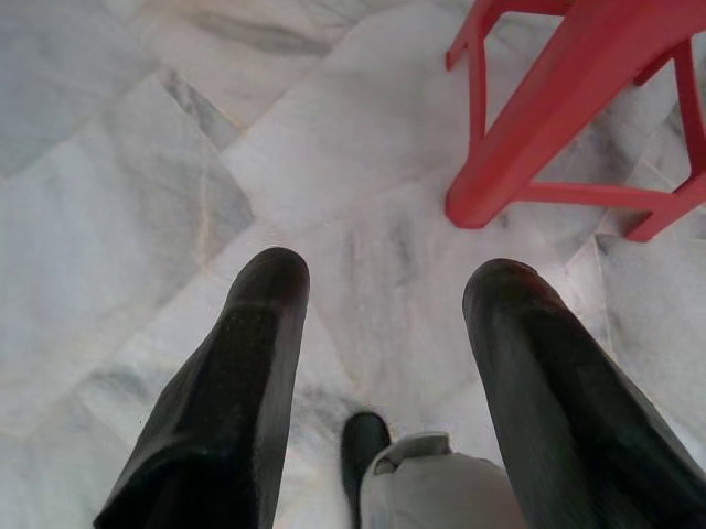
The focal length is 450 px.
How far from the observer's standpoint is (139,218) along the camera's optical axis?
0.697 meters

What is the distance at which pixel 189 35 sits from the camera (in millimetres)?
805

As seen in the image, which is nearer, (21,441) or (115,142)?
(21,441)

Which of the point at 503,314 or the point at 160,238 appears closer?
the point at 503,314

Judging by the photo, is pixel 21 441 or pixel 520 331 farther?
pixel 21 441

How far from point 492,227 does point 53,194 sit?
700 millimetres

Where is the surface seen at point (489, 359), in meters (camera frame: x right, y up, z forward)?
(0.027, -0.020, 0.092)

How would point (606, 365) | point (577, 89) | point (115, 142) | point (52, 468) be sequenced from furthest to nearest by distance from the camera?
point (115, 142), point (52, 468), point (577, 89), point (606, 365)

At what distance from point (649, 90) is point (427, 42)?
0.404m

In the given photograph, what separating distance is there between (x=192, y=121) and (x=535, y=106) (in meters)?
0.545

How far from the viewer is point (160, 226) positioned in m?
0.695

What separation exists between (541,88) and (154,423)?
480 mm

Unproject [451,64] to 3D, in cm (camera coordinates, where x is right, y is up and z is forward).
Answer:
(17.1, 36.1, 80.8)

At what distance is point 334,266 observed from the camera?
686 mm

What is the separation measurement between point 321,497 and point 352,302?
270 millimetres

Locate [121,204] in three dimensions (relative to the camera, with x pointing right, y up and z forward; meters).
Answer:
(-0.369, 0.094, 0.704)

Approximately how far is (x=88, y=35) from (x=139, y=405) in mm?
678

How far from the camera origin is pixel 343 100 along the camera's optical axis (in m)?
0.775

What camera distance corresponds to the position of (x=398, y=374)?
0.649 meters

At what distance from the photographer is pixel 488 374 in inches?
3.71

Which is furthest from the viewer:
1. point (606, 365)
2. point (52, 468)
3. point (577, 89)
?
point (52, 468)

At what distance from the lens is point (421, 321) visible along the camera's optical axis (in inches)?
26.34

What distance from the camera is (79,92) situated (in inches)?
30.94
